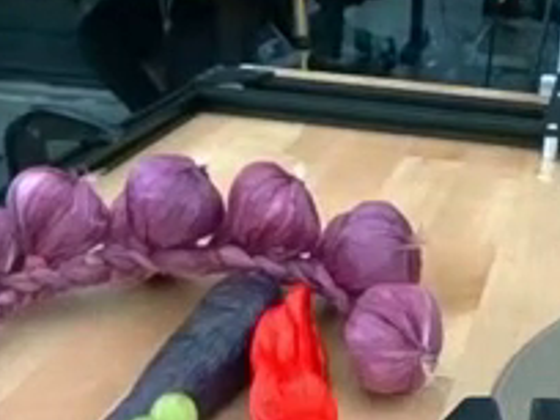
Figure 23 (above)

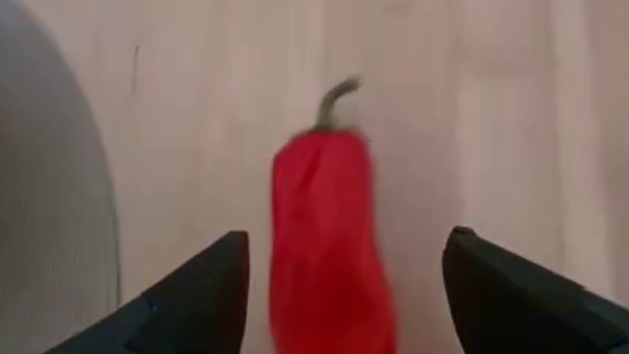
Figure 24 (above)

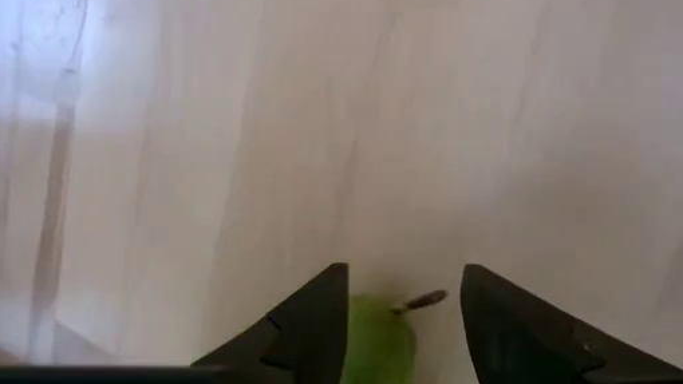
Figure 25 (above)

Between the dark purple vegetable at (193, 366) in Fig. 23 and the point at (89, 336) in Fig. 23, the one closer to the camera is the dark purple vegetable at (193, 366) in Fig. 23.
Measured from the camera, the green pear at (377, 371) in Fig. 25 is 13.4 cm away.
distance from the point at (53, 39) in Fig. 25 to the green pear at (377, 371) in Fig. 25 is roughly 20.5 cm
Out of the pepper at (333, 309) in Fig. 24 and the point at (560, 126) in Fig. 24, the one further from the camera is the point at (560, 126) in Fig. 24.
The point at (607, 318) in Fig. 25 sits 10.8 cm from the camera.
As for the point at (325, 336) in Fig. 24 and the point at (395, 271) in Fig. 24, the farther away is the point at (395, 271) in Fig. 24.
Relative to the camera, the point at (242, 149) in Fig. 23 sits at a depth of 77.7 cm.
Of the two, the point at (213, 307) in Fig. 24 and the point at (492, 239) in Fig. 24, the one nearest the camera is the point at (213, 307) in Fig. 24.
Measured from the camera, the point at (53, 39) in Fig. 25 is 20.8 cm away.
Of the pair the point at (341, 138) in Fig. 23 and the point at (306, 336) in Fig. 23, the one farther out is the point at (341, 138) in Fig. 23.
